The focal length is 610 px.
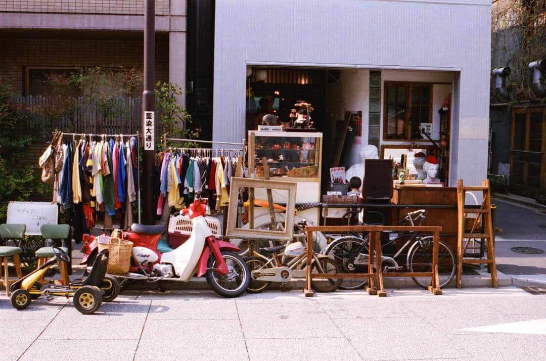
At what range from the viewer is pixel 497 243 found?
1302 cm

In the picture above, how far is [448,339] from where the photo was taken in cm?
697

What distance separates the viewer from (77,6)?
13281 mm

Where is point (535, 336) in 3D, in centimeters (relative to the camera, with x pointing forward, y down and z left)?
(714, 183, -309)

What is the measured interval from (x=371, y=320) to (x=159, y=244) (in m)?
3.37

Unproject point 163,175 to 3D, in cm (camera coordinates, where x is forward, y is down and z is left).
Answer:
(1041, -9, 188)

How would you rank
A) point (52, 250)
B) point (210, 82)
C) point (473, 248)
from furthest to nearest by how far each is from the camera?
1. point (210, 82)
2. point (473, 248)
3. point (52, 250)

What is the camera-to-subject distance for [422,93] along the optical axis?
48.2 ft

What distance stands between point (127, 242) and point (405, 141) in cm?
821

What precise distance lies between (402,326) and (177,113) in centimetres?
739

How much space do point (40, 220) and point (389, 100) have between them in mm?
8611

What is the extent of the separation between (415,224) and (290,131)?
3.44 metres

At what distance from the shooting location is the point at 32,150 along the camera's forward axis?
1370 cm

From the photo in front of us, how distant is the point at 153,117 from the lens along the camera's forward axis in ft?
32.0

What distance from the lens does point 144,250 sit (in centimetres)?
873

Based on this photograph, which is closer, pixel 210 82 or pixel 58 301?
pixel 58 301

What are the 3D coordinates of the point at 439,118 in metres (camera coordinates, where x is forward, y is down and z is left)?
(14.61, -1.49, -4.01)

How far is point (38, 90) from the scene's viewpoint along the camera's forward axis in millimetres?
15469

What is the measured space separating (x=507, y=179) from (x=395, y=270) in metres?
14.3

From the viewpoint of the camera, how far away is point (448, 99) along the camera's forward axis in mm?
14352

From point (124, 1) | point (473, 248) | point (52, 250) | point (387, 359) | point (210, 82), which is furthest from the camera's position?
point (210, 82)

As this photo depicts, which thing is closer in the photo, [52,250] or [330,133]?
[52,250]

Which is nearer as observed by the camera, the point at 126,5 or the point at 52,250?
the point at 52,250
